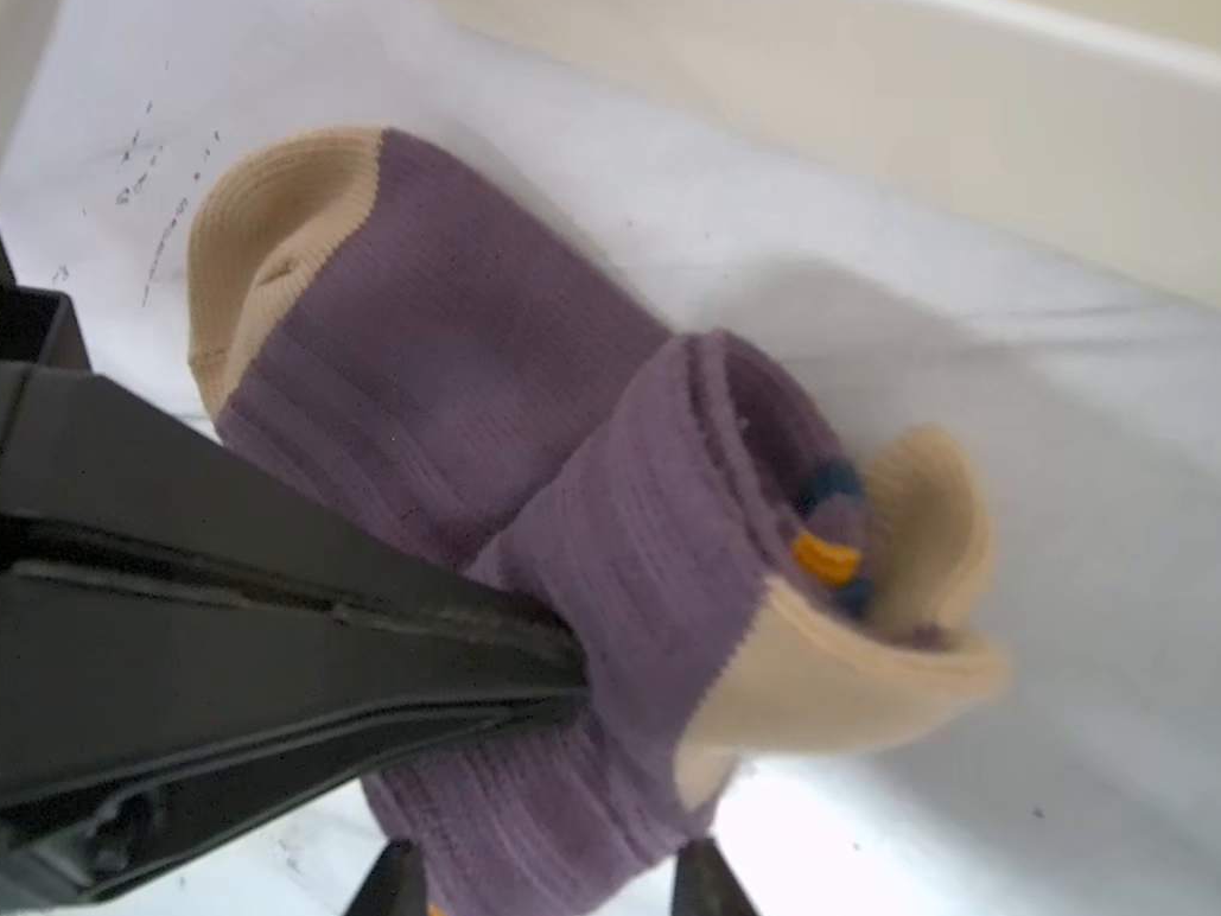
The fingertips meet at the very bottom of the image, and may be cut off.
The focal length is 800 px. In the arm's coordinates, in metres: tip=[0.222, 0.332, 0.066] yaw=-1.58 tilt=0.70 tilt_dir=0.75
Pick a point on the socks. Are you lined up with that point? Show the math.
Socks: pixel (481, 348)
Spot straight below the gripper: (621, 809)
Offset right in the picture ≈ -0.037 m
Offset up in the picture ≈ 0.067 m
Picture right, in the arm's axes = (cos(yaw), sin(yaw)) = (cos(-1.58), sin(-1.58)) = (-0.009, -1.000)
Picture up, in the arm's axes = (-sin(yaw), cos(yaw)) = (1.000, -0.009)
Move = offset right × picture right + offset up × picture up = -0.037 × (-0.009, -1.000) + 0.067 × (1.000, -0.009) = (0.067, 0.036) m
Target = tip + move = (0.222, 0.332) + (0.067, 0.036) = (0.289, 0.368) m
Length of the move = √(0.067² + 0.036²) = 0.076 m
Lined up (within 0.02 m)? 0.076 ≥ 0.02, so no
